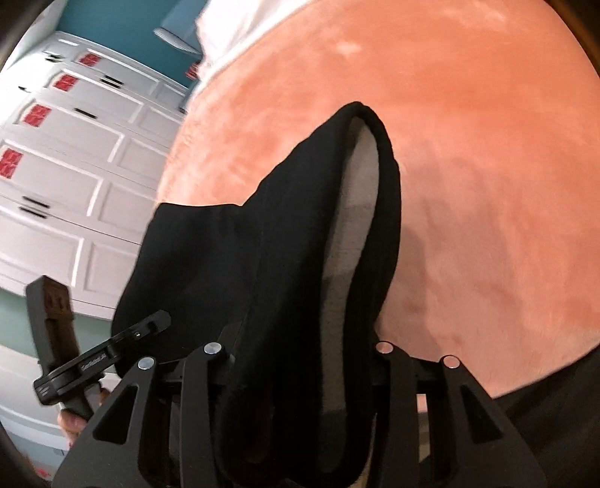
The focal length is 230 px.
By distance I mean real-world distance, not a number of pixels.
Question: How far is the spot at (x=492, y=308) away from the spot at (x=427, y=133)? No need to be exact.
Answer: 0.15 m

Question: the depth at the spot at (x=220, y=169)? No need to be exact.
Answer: 0.41 m

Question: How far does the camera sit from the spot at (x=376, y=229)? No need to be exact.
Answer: 0.10 m

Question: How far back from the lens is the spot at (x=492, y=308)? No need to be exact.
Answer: 0.10 m

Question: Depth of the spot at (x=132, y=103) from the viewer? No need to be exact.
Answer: 1.18 m

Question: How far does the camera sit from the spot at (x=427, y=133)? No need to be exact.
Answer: 0.17 m

